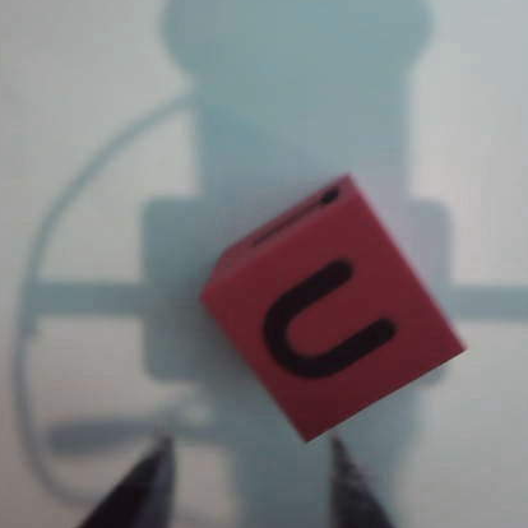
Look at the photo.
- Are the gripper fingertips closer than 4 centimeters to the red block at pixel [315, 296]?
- no
